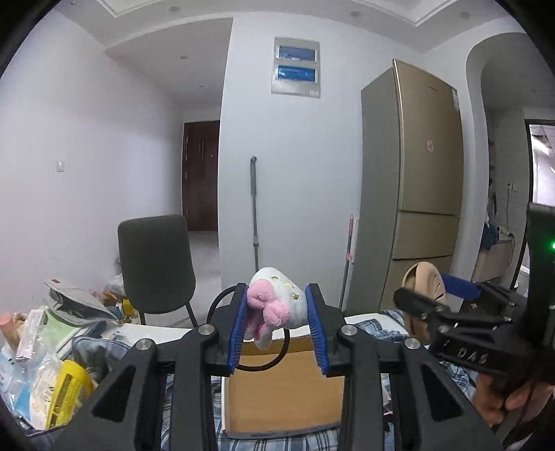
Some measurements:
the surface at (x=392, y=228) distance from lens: 0.992 meters
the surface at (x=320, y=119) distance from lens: 1.243 meters
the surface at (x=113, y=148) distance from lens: 1.580 meters
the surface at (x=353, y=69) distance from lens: 1.144 meters
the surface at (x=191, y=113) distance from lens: 3.429 meters
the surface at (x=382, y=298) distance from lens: 1.060 meters
